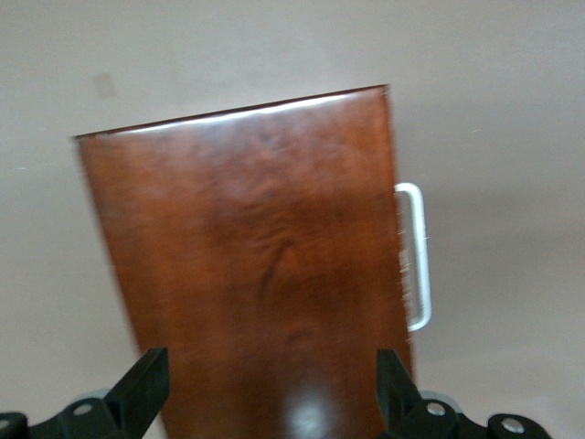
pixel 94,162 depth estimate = 28.6cm.
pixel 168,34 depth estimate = 45.1cm.
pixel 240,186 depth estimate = 29.4cm.
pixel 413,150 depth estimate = 49.6cm.
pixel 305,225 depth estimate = 30.4cm.
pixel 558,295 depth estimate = 55.8cm.
